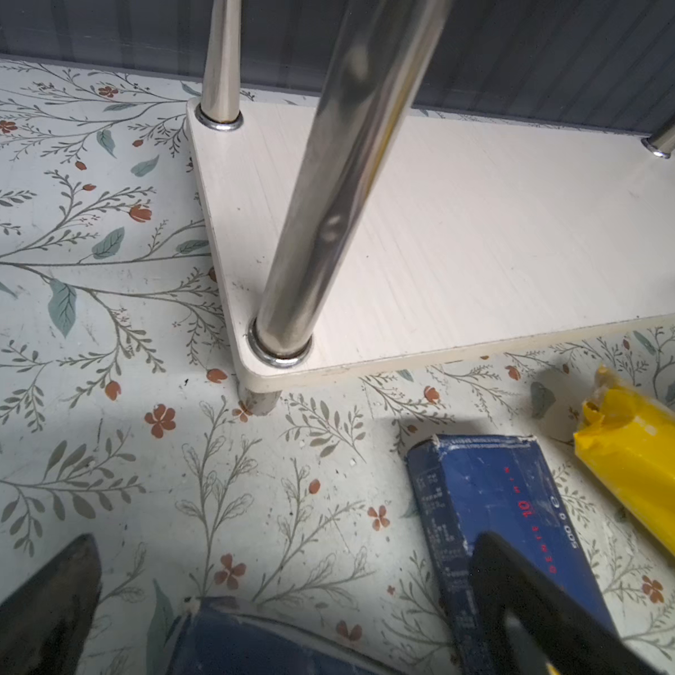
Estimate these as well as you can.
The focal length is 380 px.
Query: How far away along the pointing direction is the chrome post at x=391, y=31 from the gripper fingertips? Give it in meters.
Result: 0.031 m or so.
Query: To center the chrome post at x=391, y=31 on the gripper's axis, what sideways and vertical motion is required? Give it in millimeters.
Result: It's 22 mm to the right and 105 mm up.
